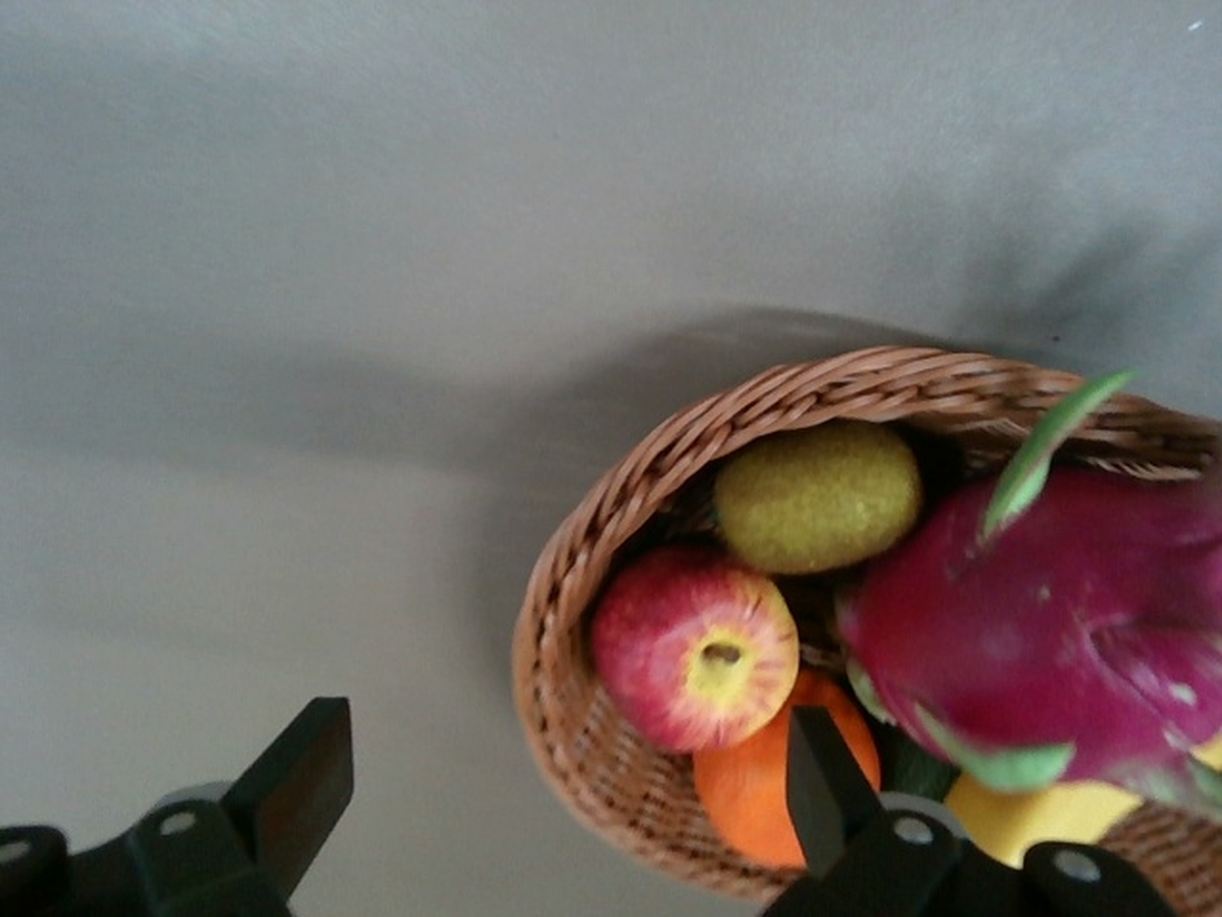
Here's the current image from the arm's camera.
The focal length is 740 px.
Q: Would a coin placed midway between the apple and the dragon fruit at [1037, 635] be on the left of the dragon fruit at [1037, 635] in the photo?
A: Yes
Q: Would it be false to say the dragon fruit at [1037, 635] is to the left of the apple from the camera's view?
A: Yes
